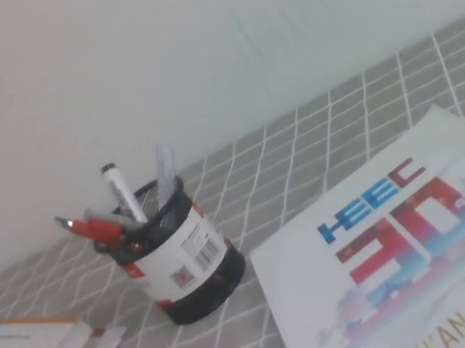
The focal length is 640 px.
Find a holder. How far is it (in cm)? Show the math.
Pixel: (179, 263)
Endpoints: (142, 287), (204, 219)
Size in the image = √((204 - 142)² + (287 - 219)²) = 92 px
True size ≈ 7.4 cm
Depth = focal length × true size / size in the image = 640 × 7.4 / 92 = 51.5 cm
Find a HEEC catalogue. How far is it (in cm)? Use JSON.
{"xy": [413, 258], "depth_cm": 42.2}
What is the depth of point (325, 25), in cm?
78.7
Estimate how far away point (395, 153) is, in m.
0.543
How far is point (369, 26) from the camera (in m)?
0.787
